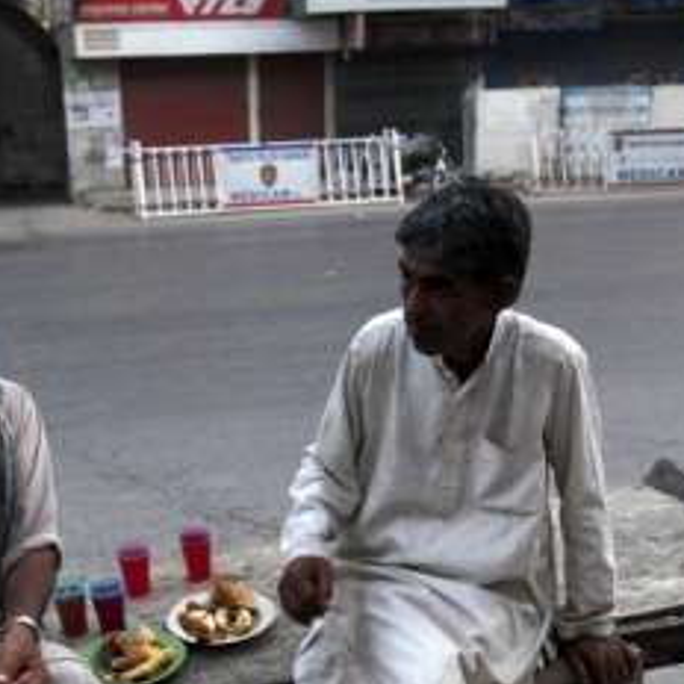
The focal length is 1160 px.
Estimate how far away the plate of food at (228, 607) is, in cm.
284.0
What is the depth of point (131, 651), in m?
2.658
